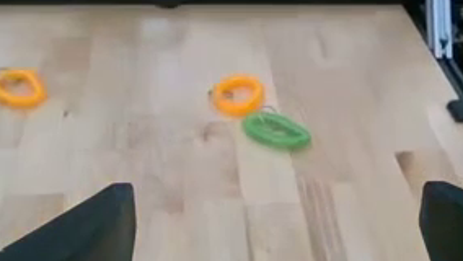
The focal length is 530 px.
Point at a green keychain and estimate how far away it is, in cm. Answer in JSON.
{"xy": [269, 128], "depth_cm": 47.5}
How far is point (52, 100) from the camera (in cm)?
49.4
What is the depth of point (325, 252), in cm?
38.6
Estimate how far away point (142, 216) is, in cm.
40.2
